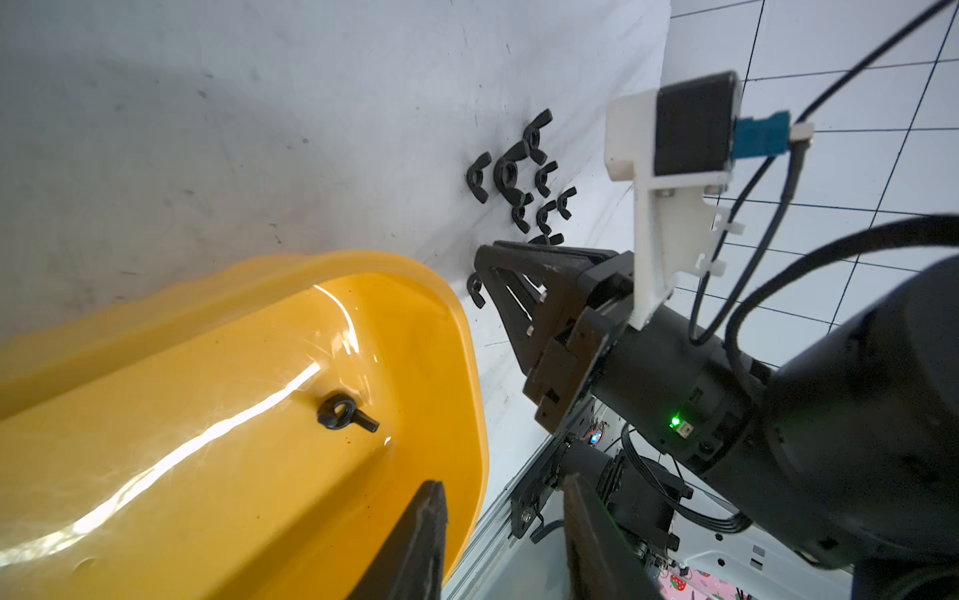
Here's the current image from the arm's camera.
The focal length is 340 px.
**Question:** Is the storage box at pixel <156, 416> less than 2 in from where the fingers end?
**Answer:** nope

